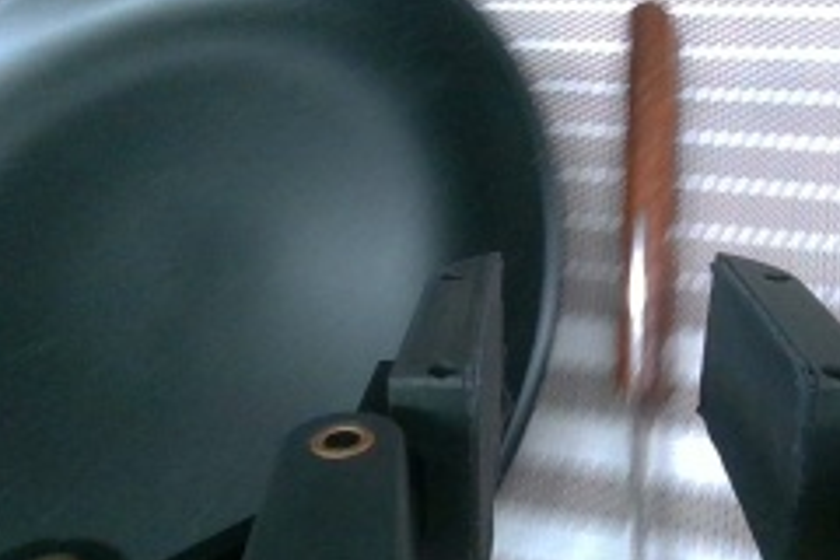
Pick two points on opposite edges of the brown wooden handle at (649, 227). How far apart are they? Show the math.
Real size ≈ 9.8 cm
Endpoints: (642, 400), (659, 5)
Size in the image = √((659 − 642)² + (400 − 5)²) = 395 px
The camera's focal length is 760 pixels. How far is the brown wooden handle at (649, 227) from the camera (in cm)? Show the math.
Distance = focal length × real size ÷ size in the image = 760 × 9.8 ÷ 395 = 18.9 cm
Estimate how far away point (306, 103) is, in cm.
20.1
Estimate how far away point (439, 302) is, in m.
0.09
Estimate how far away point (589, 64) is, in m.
0.20
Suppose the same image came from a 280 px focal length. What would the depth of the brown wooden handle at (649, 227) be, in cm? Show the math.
Distance = focal length × real size ÷ size in the image = 280 × 9.8 ÷ 395 = 6.9 cm
